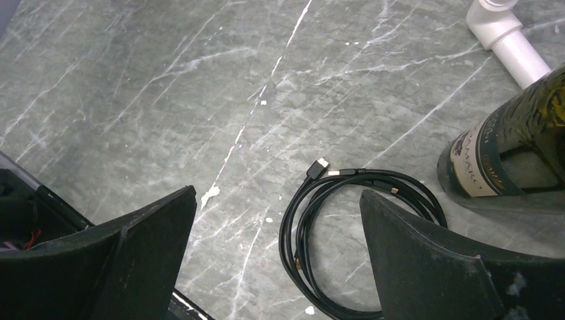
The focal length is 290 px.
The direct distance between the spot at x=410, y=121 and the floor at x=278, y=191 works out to 17 cm.
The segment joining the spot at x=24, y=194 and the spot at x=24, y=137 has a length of 10 cm.
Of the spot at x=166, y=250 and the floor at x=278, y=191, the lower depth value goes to the spot at x=166, y=250.
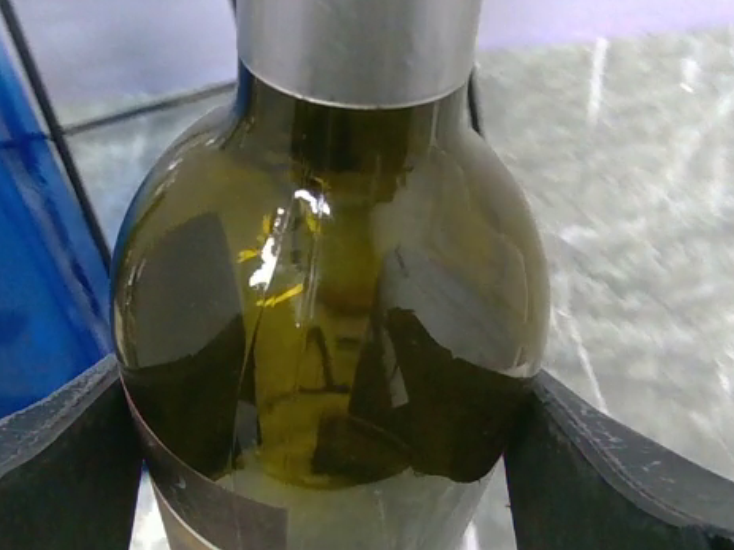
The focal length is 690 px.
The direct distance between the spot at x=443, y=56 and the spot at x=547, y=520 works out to 7 cm.
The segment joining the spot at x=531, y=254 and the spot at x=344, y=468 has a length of 4 cm.
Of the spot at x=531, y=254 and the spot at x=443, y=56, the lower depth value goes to the spot at x=443, y=56.
